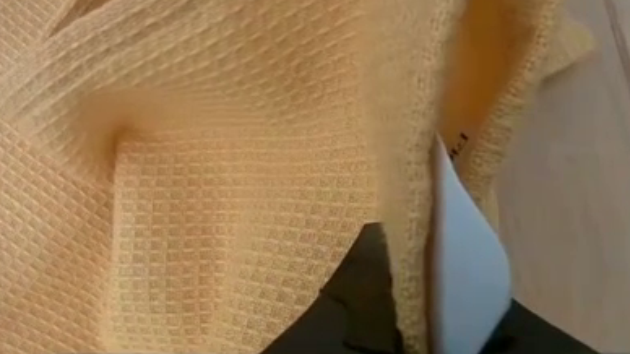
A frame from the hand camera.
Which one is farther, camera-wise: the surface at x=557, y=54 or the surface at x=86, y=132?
surface at x=557, y=54
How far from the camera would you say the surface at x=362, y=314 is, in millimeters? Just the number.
68
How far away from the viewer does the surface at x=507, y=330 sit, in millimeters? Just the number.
63
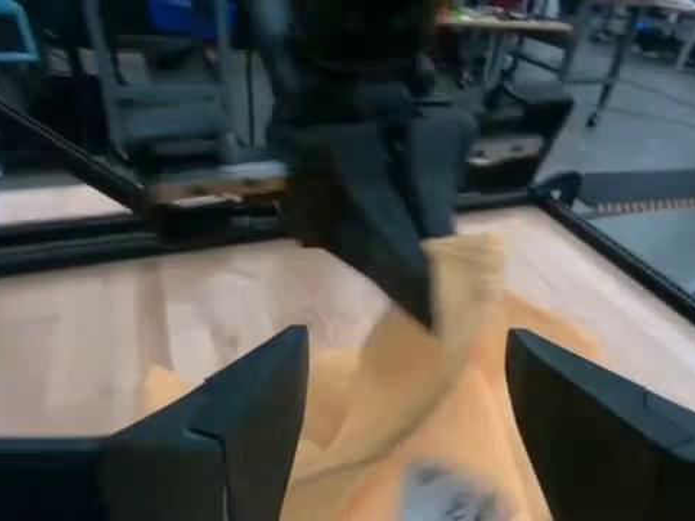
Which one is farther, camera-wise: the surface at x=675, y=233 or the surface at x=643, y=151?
surface at x=643, y=151
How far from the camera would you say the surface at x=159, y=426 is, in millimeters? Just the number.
61
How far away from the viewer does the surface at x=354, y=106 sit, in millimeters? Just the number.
184
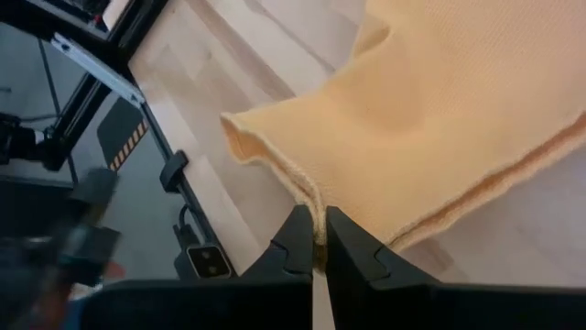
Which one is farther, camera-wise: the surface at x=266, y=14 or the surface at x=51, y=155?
surface at x=51, y=155
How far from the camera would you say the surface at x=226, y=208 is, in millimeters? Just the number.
354
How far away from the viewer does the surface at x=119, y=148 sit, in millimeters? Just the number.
2098
